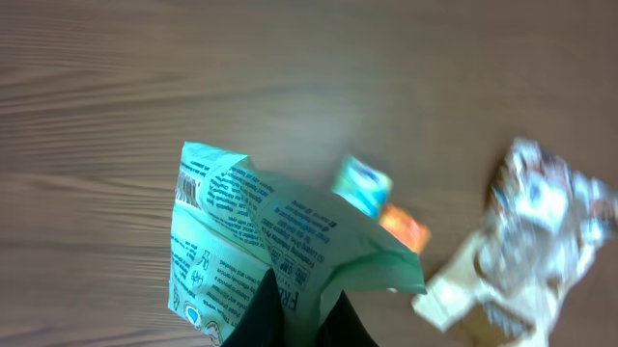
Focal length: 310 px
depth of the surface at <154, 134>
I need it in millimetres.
338 millimetres
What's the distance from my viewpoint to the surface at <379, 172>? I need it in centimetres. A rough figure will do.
34 centimetres
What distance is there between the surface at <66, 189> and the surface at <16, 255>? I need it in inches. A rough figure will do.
3 inches
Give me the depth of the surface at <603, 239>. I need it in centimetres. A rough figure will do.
33 centimetres
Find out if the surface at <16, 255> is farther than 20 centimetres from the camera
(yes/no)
yes
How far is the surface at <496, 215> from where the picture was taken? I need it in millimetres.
332 millimetres
